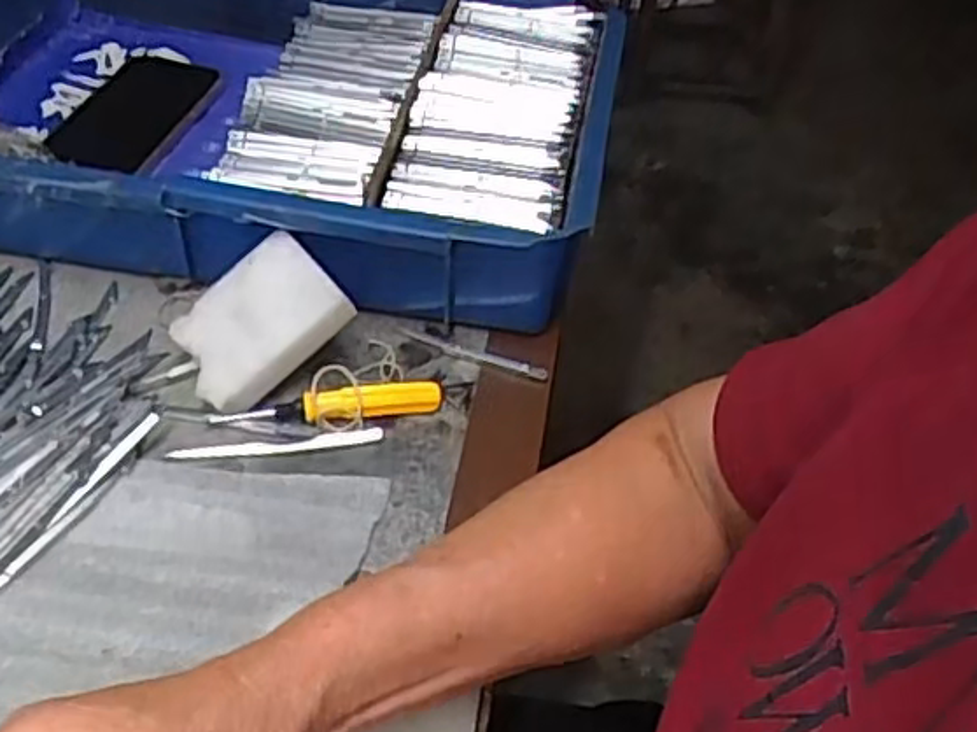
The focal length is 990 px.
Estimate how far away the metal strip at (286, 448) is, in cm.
49.8
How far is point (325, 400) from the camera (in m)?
0.502
